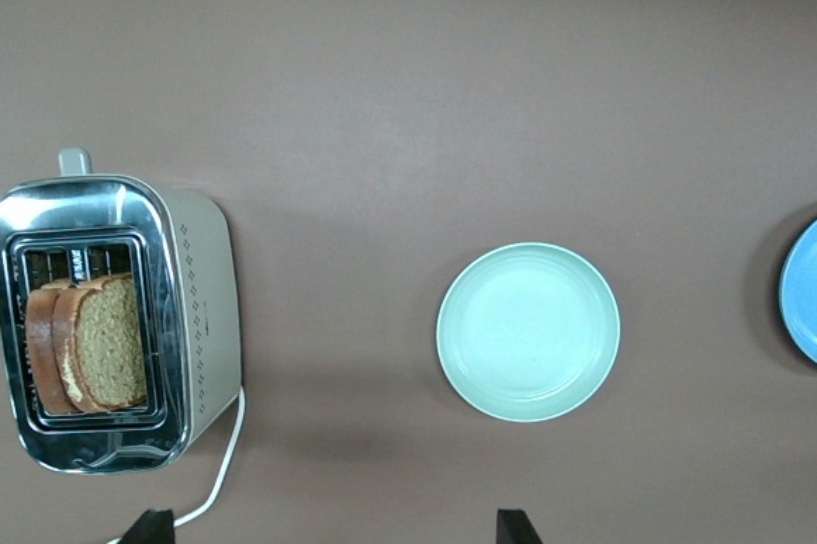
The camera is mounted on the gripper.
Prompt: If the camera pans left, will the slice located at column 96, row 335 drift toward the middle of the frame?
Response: yes

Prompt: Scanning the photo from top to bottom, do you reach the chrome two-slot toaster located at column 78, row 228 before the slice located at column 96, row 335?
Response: yes

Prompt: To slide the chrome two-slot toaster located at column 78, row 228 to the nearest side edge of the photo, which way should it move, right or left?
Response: left

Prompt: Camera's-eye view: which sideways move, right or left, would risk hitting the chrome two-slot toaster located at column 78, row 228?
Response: left

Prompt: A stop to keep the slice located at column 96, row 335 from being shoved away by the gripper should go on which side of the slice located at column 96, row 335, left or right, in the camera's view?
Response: left

